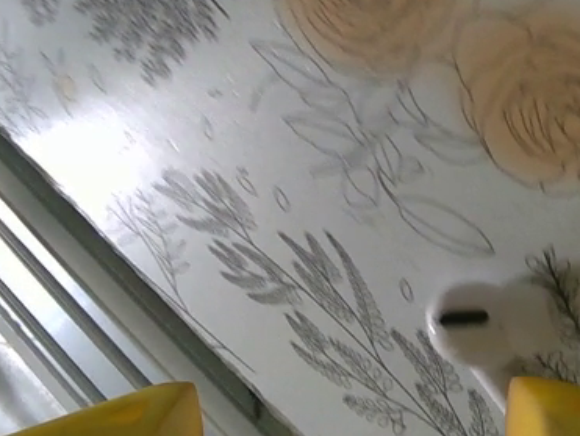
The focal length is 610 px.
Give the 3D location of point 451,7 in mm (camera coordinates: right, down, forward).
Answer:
(27, -36, 99)

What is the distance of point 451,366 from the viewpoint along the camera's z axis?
5.00 inches

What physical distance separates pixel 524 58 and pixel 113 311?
0.521 feet

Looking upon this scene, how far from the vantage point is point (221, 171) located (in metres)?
0.148

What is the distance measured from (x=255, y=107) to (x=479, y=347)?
2.68 inches

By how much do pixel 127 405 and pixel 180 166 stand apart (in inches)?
3.16

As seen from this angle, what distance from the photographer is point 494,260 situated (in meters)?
0.111

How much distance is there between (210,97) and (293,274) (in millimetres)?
45

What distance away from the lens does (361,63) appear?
0.372 ft

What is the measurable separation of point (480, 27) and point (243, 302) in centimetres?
9.4

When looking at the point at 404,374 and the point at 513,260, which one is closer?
the point at 513,260

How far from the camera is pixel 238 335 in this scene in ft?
0.549

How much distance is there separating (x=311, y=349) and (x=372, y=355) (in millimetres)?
18

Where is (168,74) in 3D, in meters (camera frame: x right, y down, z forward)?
(-0.029, -0.035, 0.147)

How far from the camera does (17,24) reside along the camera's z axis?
0.178m

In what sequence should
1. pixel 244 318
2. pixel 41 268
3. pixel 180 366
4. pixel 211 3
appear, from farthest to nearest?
pixel 41 268, pixel 180 366, pixel 244 318, pixel 211 3

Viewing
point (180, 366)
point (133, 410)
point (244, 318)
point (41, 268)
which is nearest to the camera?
point (133, 410)

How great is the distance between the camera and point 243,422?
0.608ft

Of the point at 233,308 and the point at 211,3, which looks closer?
the point at 211,3

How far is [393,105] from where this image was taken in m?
0.113

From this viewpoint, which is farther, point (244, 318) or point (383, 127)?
point (244, 318)

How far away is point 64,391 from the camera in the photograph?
24.4 centimetres

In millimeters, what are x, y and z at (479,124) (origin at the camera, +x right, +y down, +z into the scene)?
(33, -16, 103)
